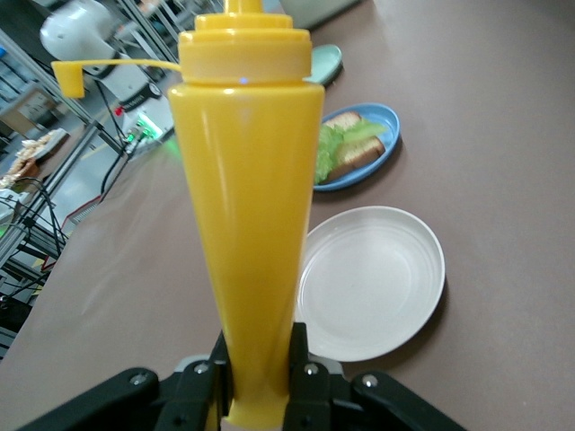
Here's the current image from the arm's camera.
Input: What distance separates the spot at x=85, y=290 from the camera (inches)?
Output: 28.6 in
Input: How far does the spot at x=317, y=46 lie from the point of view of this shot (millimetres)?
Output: 967 mm
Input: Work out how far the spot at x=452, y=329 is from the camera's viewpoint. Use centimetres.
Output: 33.0 cm
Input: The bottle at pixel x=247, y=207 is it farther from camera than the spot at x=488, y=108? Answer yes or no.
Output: no
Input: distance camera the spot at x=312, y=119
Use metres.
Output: 0.090 m
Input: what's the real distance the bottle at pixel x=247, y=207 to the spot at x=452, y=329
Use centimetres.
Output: 31.0 cm
